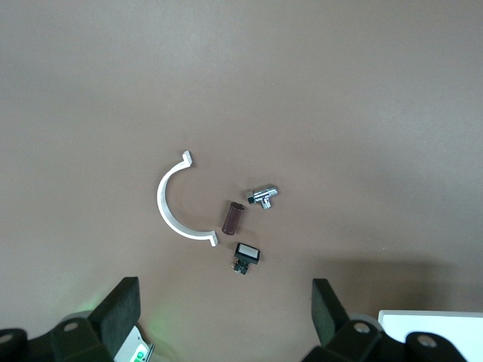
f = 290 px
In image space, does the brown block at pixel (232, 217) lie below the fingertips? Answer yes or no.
No.
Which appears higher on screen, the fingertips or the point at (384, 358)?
The fingertips.
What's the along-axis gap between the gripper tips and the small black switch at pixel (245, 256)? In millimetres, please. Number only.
414
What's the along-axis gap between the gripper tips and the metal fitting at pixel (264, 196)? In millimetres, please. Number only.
398
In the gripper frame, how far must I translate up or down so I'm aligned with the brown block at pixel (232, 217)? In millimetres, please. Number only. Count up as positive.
-39
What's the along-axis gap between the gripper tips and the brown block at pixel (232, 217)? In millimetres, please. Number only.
408
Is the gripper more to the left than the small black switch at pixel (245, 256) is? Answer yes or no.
Yes.
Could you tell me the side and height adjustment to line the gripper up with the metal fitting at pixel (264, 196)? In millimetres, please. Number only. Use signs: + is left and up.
[-49, +4]
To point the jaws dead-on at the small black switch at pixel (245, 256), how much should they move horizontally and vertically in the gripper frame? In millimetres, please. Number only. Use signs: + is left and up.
[-13, -119]
